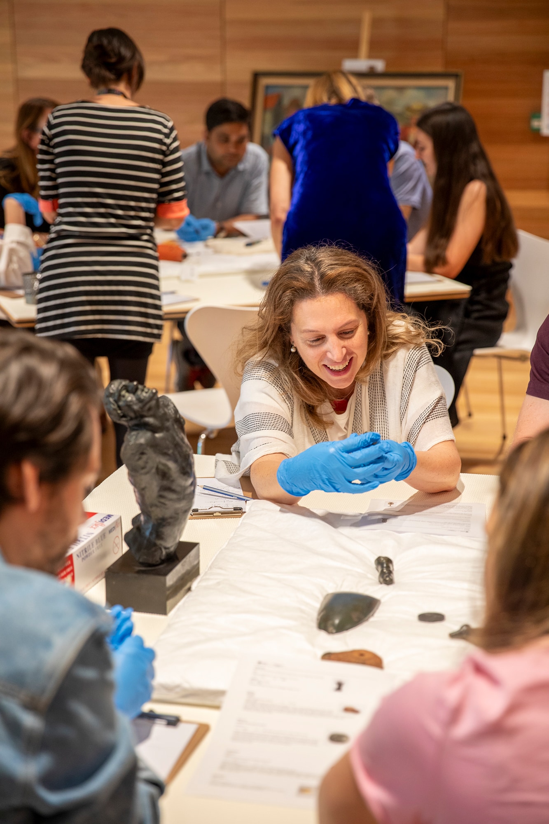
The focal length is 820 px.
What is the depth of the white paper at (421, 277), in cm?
329.1
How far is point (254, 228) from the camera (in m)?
4.129
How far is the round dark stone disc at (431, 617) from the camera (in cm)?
114.0
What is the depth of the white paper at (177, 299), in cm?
300.4
